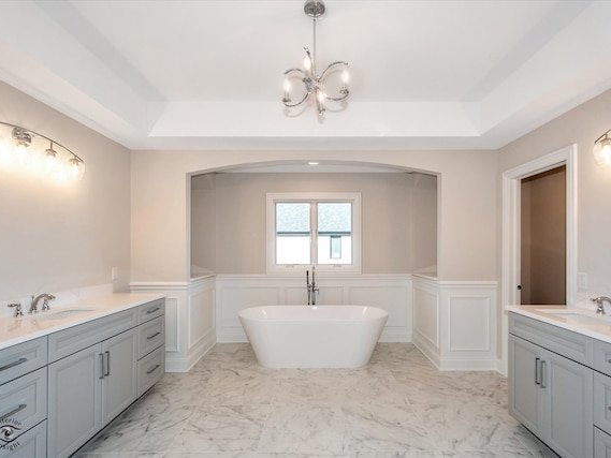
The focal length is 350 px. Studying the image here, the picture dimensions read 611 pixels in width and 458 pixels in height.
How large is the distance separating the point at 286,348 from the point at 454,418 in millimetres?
1758

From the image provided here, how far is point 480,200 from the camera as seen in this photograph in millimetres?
3791

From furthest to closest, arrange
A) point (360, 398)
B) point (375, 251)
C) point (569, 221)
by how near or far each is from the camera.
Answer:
point (375, 251)
point (360, 398)
point (569, 221)

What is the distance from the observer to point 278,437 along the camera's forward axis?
2.53m

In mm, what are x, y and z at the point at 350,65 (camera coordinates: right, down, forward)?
(341, -1222, 2635)

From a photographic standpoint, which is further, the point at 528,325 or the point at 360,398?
the point at 360,398

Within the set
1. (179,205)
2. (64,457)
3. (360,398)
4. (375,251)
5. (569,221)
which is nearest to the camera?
(64,457)

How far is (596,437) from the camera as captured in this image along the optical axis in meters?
1.75

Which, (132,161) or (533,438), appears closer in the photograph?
(533,438)

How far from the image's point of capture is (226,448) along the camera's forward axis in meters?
2.41

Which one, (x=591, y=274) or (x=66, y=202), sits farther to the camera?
(x=66, y=202)

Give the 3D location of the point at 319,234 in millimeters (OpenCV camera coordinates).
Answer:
(209, 78, 5093)

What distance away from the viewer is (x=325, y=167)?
488cm

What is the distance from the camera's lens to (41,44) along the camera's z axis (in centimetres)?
206

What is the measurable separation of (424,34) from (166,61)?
182 centimetres

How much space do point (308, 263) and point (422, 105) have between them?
2.63 meters

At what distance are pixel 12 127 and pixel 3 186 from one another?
39 cm

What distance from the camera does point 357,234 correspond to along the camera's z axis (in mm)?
4998

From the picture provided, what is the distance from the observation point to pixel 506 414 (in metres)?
2.77

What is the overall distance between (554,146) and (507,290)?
152 cm

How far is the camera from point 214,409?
298cm

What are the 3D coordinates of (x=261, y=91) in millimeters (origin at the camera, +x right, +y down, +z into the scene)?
(-385, -1219, 3150)

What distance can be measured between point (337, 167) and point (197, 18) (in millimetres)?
3003
